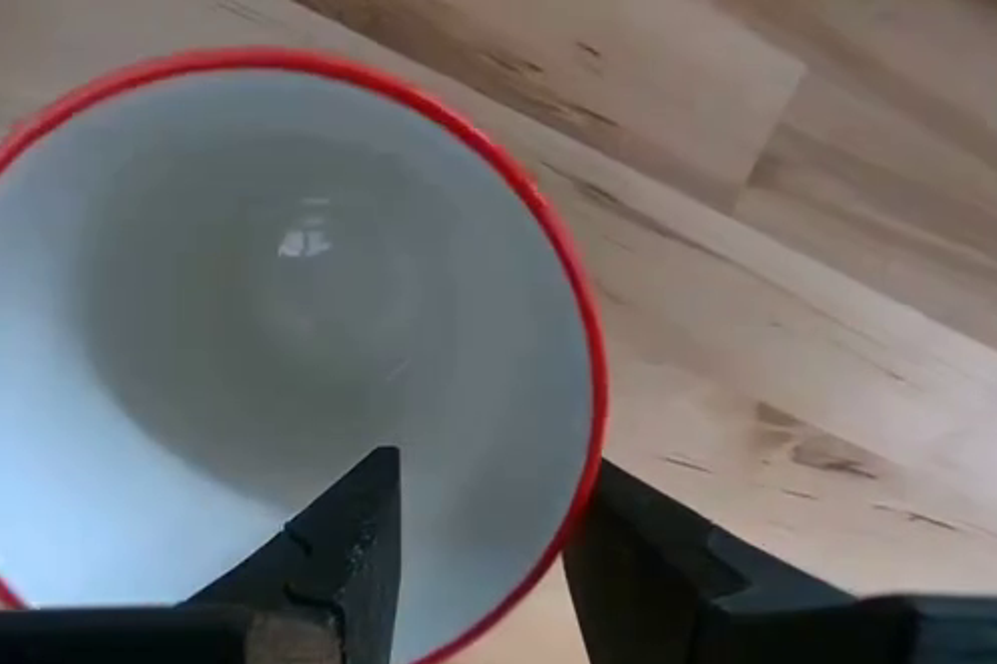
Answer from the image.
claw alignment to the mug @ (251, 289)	left by 5 cm; up by 2 cm
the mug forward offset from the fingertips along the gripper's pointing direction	5 cm
